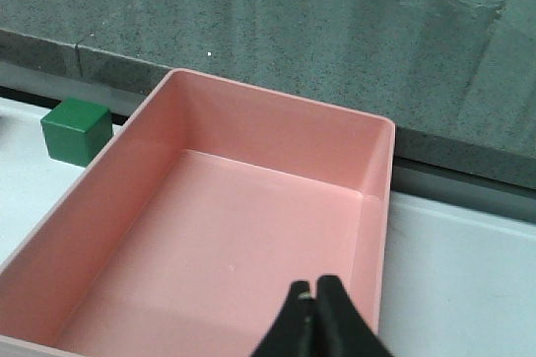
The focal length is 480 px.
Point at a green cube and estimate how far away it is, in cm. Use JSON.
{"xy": [77, 127], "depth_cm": 49.6}
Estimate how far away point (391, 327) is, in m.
0.44
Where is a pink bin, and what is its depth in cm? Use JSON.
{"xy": [234, 189], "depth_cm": 52.6}
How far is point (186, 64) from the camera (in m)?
0.53
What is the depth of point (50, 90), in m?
0.57
